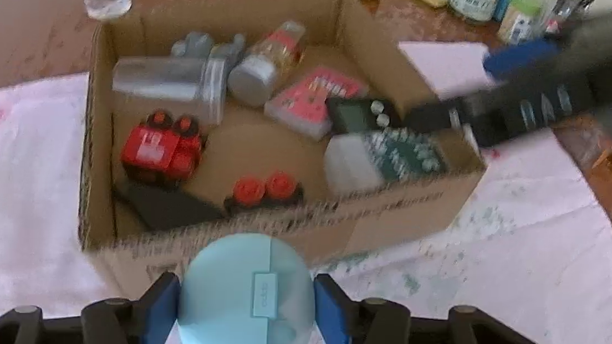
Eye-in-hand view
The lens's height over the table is 251 mm.
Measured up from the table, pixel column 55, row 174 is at 0 mm.
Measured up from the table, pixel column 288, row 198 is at 37 mm.
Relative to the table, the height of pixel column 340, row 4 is 59 mm.
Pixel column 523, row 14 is 57 mm above the table.
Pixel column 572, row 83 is 191 mm above the table.
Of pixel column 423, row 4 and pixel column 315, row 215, pixel column 315, row 215 is higher.
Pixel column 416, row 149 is 55 mm above the table.
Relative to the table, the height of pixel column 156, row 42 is 34 mm.
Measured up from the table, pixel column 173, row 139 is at 44 mm.
